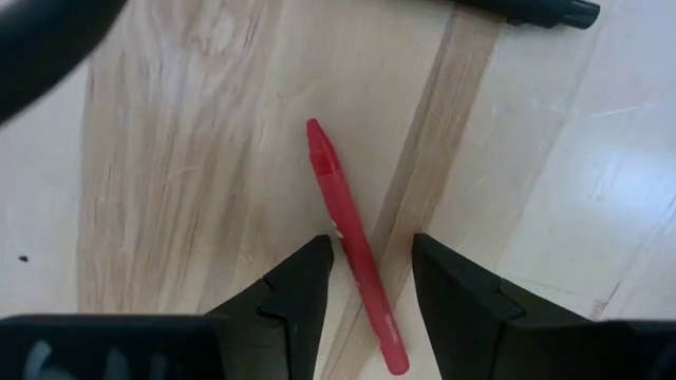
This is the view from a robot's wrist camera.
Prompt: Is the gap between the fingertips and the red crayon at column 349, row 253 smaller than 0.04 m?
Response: yep

